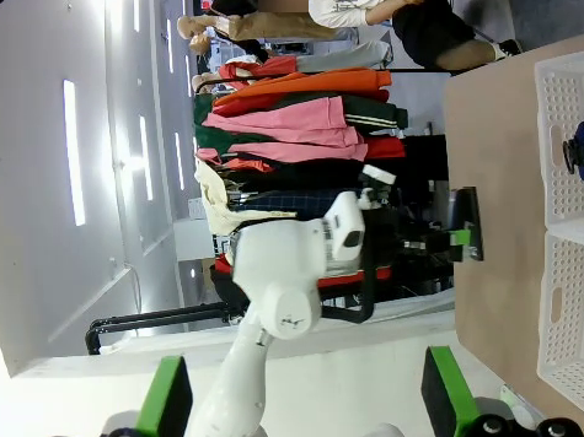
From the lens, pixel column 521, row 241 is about 67.9 centimeters away.
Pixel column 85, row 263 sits 302.8 centimeters from the camera.
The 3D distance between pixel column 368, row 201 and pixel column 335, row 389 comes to 148.7 centimeters.
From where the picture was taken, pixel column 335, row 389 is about 186.3 centimeters away.
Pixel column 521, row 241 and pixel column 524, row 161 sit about 13.4 centimeters from each other.
